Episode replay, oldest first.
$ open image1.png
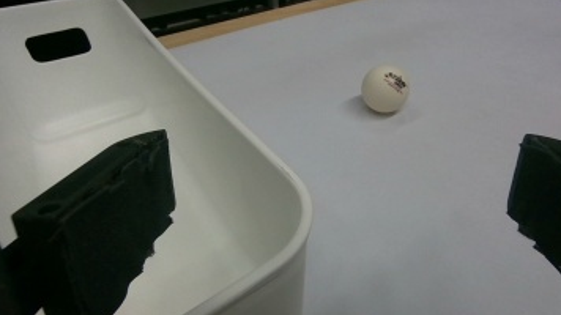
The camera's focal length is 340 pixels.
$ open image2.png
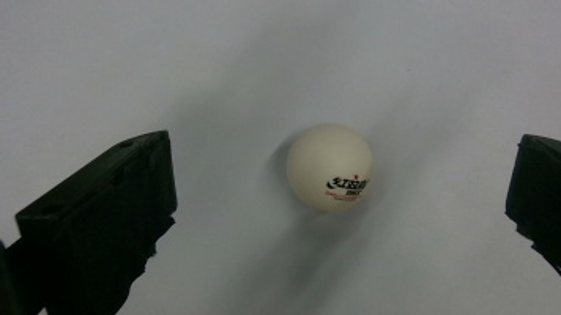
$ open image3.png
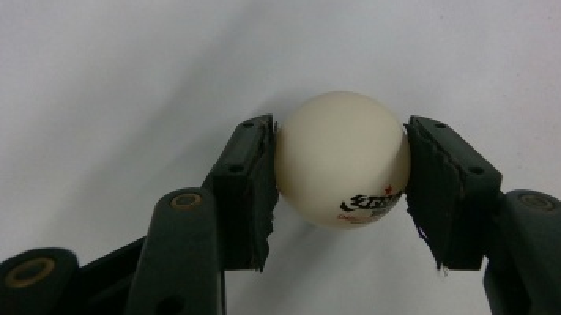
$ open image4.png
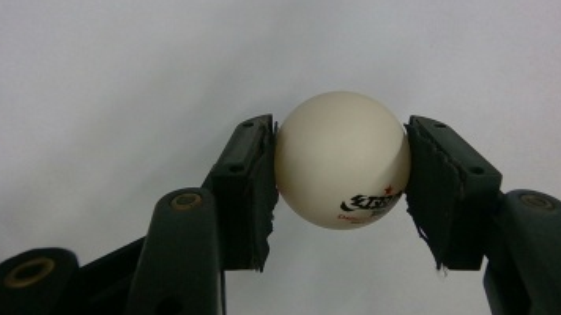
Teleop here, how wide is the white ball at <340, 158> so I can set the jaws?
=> The white ball at <340, 158> is approximately 0.033 metres in width.
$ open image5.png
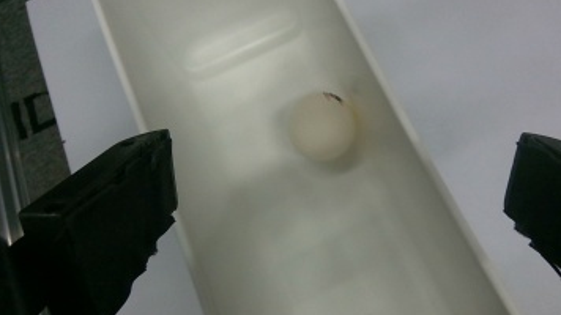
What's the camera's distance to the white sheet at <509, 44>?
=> The white sheet at <509, 44> appears at a camera distance of 0.227 metres.
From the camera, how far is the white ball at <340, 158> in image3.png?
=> The distance from the camera to the white ball at <340, 158> in image3.png is 0.076 metres.
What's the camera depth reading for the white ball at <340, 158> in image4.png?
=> Relative to the camera, the white ball at <340, 158> in image4.png sits at a depth of 0.077 metres.
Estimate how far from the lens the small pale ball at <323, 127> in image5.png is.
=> Judging by eye, the small pale ball at <323, 127> in image5.png is 0.219 metres from the camera.
